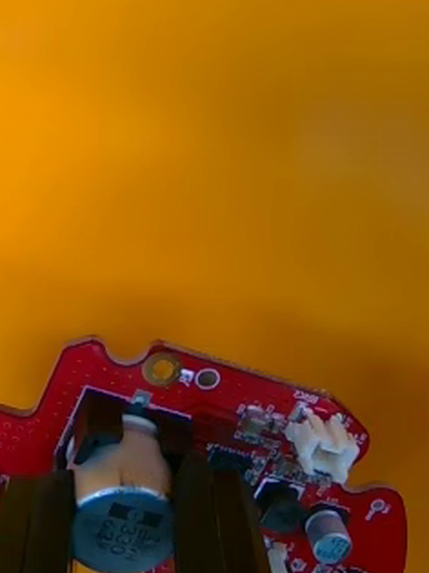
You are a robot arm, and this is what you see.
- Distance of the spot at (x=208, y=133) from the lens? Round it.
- 13 centimeters
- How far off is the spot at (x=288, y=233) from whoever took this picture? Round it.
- 14 centimeters
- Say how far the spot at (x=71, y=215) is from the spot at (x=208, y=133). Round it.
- 3 centimeters
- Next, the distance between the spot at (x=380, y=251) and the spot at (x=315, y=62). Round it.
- 4 centimeters
